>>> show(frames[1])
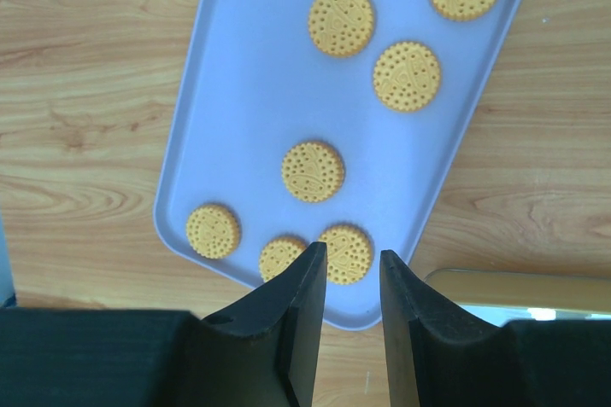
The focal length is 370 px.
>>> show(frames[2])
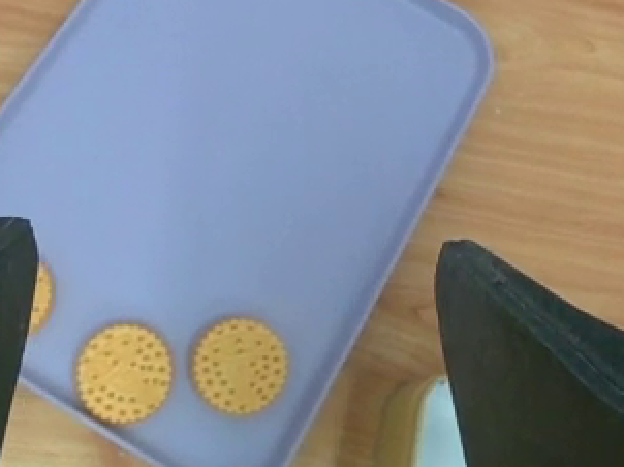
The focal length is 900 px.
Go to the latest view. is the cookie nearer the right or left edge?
left

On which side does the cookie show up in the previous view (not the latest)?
right

